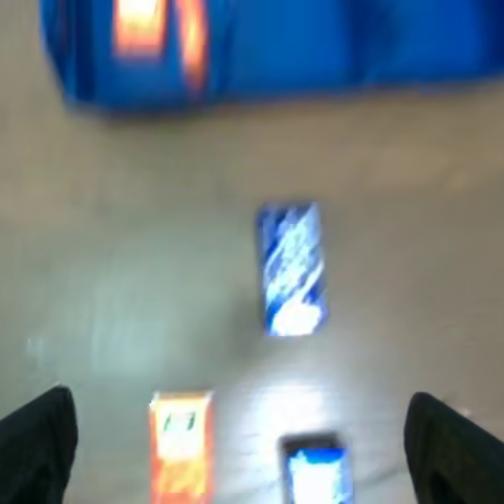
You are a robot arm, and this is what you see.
Once the image is turned upside down by a half-turn rotation, is the blue candy located at (291, 269) on the right or left of the orange candy located at (181, 447)?
Answer:
left
Trimming a strip off just one side edge, which side, right or left, would you crop to cut out the blue candy located at (291, 269) but keep the orange candy located at (181, 447)?
Answer:
right
